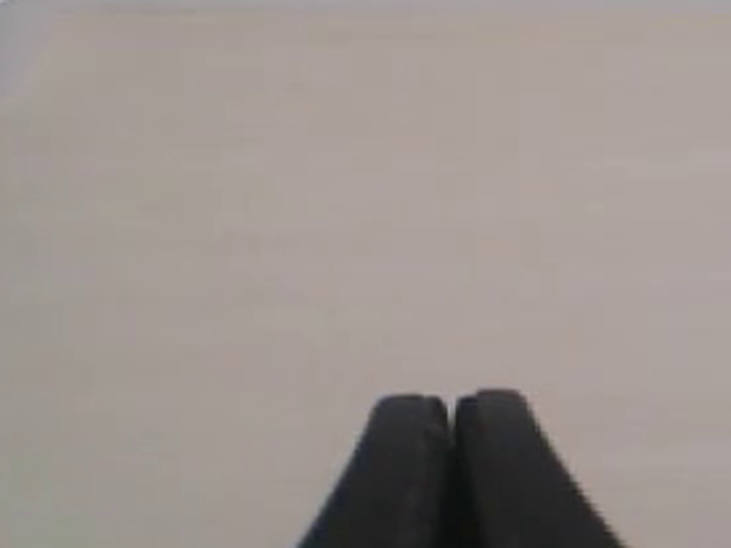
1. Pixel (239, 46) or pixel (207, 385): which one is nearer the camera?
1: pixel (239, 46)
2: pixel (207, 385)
2: pixel (207, 385)
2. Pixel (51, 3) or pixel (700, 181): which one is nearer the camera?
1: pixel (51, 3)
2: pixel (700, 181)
2: pixel (700, 181)
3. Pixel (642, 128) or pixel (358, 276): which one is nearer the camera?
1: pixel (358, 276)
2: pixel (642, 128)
1: pixel (358, 276)
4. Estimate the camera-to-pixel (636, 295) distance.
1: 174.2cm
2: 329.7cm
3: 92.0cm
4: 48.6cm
4: 48.6cm
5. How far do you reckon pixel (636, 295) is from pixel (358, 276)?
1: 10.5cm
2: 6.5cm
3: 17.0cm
1: 10.5cm
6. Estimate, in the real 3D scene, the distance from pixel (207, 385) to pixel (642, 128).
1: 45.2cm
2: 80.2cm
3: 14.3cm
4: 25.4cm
4: 25.4cm
